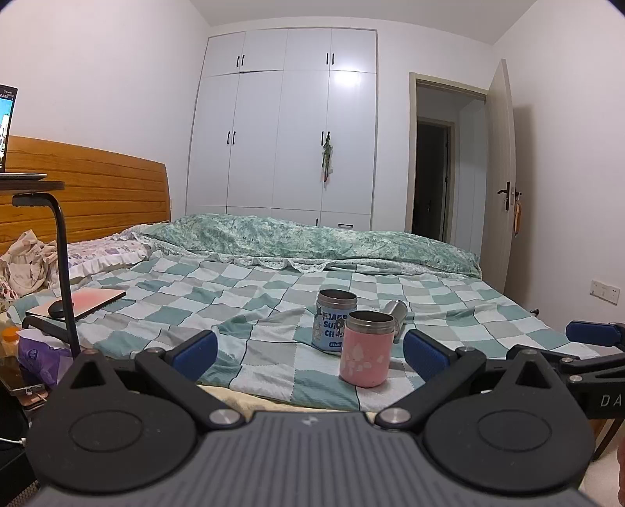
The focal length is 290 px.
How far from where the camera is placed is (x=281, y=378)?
0.436 meters

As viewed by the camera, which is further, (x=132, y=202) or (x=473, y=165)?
(x=473, y=165)

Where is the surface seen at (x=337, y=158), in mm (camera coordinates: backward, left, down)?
(-2381, -190, -864)

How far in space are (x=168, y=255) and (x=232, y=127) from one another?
66.23 inches

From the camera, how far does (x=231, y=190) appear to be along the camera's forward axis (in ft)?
8.255

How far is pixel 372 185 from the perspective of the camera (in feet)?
7.855

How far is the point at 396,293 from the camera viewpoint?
98.9cm

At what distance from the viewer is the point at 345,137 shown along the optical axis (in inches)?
92.29

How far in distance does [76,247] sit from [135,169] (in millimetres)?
972

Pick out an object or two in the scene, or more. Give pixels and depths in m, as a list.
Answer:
- overbed stand (63, 254): 0.301 m
- pink cup (366, 348): 0.417 m
- pink notebook (90, 302): 0.617 m
- blue printed cup (334, 320): 0.535 m

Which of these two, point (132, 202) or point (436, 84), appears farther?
point (436, 84)

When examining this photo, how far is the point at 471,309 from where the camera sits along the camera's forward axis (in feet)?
2.516

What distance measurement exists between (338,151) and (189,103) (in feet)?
4.931

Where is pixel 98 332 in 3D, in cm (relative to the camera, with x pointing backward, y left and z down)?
(-47.2, 45.0, 15.0)

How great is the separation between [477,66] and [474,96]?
13.61 inches

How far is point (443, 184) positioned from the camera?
11.780 feet

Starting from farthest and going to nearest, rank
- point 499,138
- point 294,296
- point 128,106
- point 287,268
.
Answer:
point 499,138 → point 128,106 → point 287,268 → point 294,296

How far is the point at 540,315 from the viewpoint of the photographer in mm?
1636
